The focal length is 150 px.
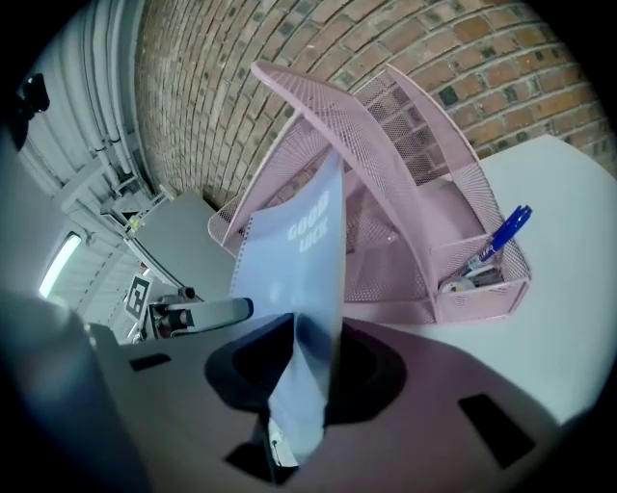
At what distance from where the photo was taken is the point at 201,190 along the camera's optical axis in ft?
3.002

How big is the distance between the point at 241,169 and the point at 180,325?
0.684 m

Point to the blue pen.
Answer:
(501, 237)

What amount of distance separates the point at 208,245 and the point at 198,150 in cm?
57.0

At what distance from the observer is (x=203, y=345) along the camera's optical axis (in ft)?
0.157

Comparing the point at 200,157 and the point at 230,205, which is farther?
the point at 200,157

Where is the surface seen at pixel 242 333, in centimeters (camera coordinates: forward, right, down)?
(6.5, -3.3, 4.7)

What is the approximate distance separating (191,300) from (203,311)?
80mm

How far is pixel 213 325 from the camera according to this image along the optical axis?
128 millimetres

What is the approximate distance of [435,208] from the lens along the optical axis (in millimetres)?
247

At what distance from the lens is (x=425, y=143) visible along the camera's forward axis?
0.868ft

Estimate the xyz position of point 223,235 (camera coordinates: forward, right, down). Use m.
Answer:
(0.217, -0.135, -0.013)

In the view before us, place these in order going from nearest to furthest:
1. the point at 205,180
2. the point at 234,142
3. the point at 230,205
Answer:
the point at 230,205, the point at 234,142, the point at 205,180

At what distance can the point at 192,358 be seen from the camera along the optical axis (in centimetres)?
3.8

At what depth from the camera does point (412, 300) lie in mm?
112

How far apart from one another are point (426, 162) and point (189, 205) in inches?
47.25

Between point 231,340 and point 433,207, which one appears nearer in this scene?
point 231,340

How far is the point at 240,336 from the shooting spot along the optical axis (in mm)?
62
